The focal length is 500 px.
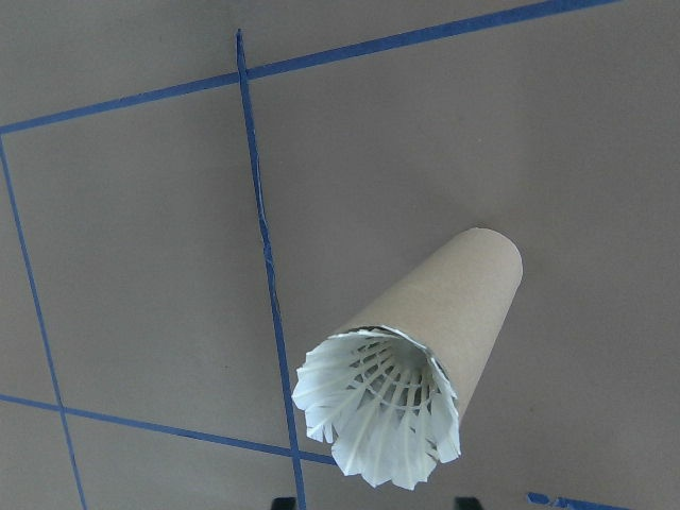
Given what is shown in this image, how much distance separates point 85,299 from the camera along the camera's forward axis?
1.964 feet

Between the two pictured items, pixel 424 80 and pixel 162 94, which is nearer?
pixel 424 80

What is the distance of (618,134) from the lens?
13.27 inches

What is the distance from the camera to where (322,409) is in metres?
0.252

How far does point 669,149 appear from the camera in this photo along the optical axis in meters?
0.327

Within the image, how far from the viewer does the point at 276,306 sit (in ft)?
1.594

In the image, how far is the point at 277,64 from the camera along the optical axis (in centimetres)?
42.9

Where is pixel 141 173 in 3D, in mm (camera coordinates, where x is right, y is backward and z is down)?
(-205, -520, -94)

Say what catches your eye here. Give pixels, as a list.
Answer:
- tube (468, 292)
- shuttlecock (377, 409)

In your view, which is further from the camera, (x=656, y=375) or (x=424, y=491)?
(x=424, y=491)

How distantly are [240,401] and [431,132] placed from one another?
33.6 centimetres

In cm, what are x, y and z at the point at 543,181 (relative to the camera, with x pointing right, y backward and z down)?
(14.8, -36.3, -6.0)

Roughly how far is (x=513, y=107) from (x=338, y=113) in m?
0.139

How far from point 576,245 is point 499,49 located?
152 millimetres

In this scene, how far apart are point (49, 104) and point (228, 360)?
0.348 meters

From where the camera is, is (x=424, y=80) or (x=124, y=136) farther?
(x=124, y=136)

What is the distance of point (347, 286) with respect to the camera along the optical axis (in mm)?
450

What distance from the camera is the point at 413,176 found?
1.320 ft
